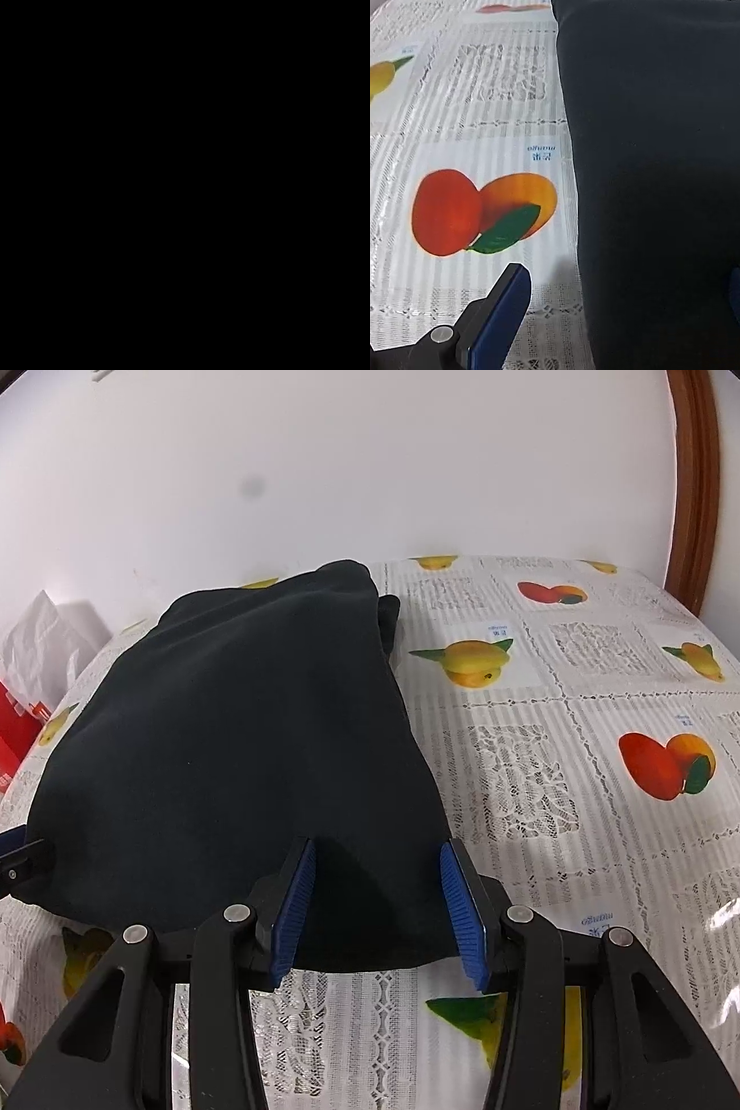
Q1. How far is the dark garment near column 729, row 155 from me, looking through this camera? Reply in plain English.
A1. It's roughly 11.9 centimeters from the lens.

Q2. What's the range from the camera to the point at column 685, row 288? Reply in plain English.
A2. The depth is 10.1 centimeters.

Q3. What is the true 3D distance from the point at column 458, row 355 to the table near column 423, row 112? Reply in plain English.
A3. ~18.7 centimeters

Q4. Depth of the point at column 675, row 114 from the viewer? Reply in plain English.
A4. The depth is 13.2 centimeters.

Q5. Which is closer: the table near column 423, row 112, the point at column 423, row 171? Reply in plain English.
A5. The point at column 423, row 171.

